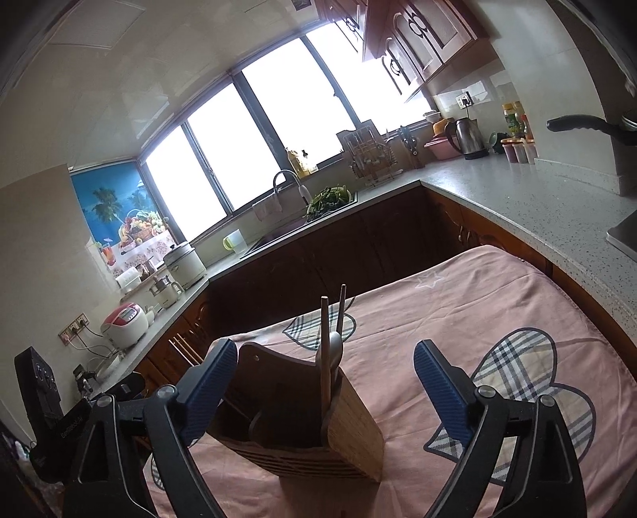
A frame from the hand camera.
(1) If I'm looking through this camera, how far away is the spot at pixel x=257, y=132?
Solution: About 1.8 m
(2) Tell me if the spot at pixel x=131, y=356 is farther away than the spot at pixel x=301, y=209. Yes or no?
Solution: No
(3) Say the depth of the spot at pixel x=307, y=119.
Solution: About 1.7 m
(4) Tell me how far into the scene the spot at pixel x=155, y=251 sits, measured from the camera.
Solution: About 1.9 m
